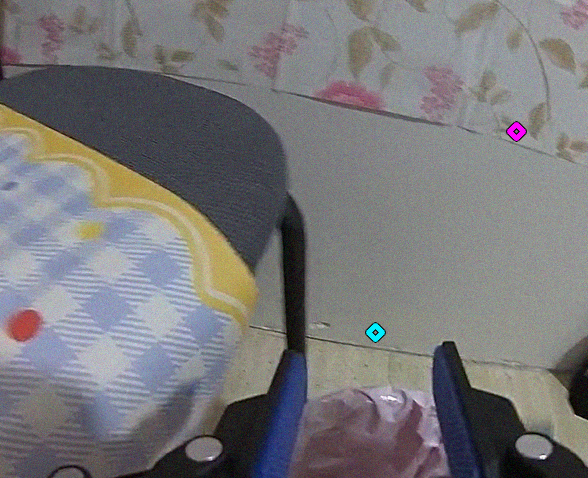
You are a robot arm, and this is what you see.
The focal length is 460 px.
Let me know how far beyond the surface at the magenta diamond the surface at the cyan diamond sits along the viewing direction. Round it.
The gap is 24 centimeters.
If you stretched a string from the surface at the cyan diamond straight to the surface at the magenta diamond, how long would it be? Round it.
I'd say 39 centimeters.
